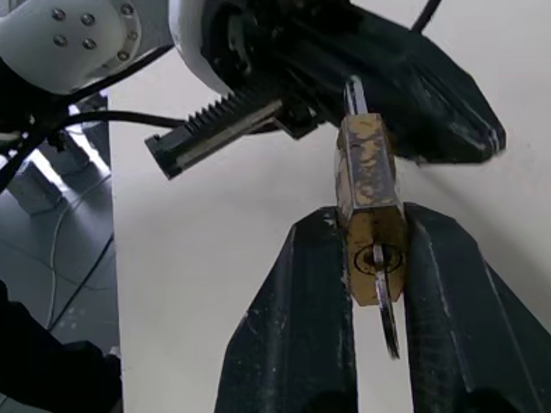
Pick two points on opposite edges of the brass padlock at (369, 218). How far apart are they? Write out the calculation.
Physical size ≈ 1.0 cm
Endpoints: (340, 222), (402, 215)
Apparent size = √((402 − 340)² + (222 − 215)²) = 62 px
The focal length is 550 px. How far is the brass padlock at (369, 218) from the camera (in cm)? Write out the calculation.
Distance from the camera = focal length × physical size ÷ apparent size = 550 × 1.0 ÷ 62 = 8.9 cm
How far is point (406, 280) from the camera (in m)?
0.087
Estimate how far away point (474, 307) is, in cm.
6.8
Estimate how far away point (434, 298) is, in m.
0.072
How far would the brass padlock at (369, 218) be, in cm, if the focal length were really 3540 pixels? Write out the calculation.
Distance from the camera = focal length × physical size ÷ apparent size = 3540 × 1.0 ÷ 62 = 57.1 cm
